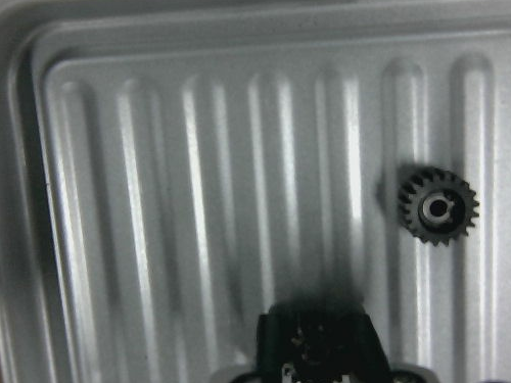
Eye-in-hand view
**Question:** How distant is the bearing gear at <436, 199> from the ribbed metal tray at <193, 142>? Answer in a sentence.
**Answer:** The straight-line distance between the ribbed metal tray at <193, 142> and the bearing gear at <436, 199> is 76 millimeters.

**Question:** Teleop here, how wide is the bearing gear at <436, 199> so I can set the jaws? Answer in a sentence.
**Answer:** A gripper closing on the bearing gear at <436, 199> needs an opening of about 22 millimeters.

**Question:** Compute the depth of the bearing gear at <436, 199> in camera coordinates. Answer in a sentence.
**Answer:** From where the picture was taken, the bearing gear at <436, 199> is about 137 millimeters away.

